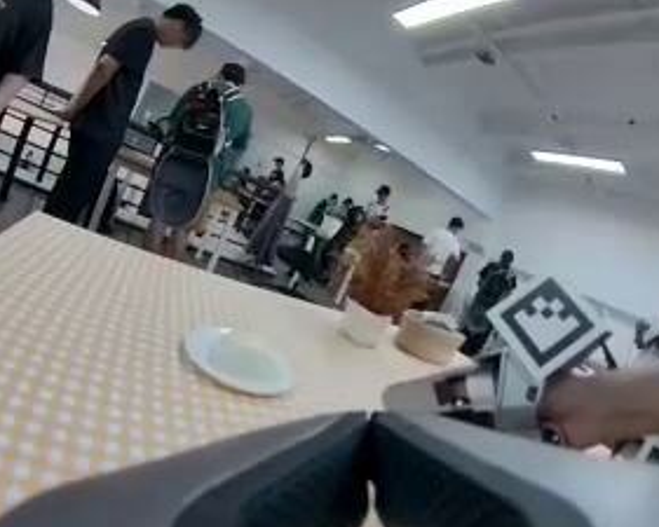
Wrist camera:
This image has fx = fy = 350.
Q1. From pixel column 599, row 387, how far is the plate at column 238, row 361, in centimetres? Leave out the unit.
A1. 41

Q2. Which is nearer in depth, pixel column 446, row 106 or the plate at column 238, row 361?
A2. plate at column 238, row 361

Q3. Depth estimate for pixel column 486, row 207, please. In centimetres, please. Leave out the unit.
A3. 537

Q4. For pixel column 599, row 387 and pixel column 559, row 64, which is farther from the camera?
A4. pixel column 559, row 64

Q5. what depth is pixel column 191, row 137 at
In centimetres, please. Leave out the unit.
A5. 192

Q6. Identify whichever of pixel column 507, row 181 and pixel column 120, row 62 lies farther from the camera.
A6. pixel column 507, row 181

